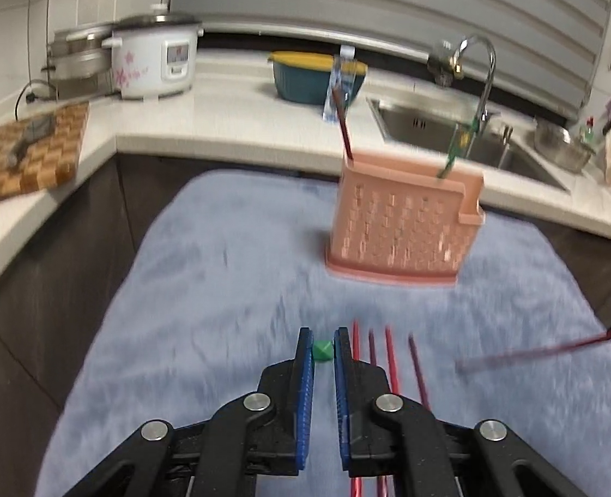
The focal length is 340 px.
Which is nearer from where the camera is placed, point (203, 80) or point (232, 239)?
point (232, 239)

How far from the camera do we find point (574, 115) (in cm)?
100.6

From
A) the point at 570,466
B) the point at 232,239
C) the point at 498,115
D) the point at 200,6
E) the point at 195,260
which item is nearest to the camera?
the point at 570,466

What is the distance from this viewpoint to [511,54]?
35.83 inches

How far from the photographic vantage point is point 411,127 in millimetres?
1016

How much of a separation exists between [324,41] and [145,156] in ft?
2.486

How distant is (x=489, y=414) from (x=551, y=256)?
0.407 m

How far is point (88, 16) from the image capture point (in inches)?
29.56

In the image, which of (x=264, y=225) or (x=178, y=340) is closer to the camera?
(x=178, y=340)

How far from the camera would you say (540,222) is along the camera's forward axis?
660 mm

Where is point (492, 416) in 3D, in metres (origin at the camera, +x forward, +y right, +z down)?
(0.268, 0.186, 0.169)

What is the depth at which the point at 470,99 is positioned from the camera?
3.490 ft

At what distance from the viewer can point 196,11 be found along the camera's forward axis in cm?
90.0

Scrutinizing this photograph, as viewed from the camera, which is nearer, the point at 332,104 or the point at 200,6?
the point at 332,104

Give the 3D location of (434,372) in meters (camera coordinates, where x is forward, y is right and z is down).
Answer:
(0.310, 0.131, 0.127)

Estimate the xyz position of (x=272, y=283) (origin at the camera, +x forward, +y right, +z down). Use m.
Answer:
(0.389, -0.039, 0.041)

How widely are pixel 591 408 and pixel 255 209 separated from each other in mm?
551

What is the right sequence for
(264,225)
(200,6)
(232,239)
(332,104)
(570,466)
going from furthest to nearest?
1. (200,6)
2. (332,104)
3. (264,225)
4. (232,239)
5. (570,466)

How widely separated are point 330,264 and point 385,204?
10.9cm

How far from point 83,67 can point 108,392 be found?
2.886 feet

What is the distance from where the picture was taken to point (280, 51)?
1.032 meters

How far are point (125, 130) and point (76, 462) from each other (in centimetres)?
59.9

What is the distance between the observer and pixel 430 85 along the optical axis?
106.6cm
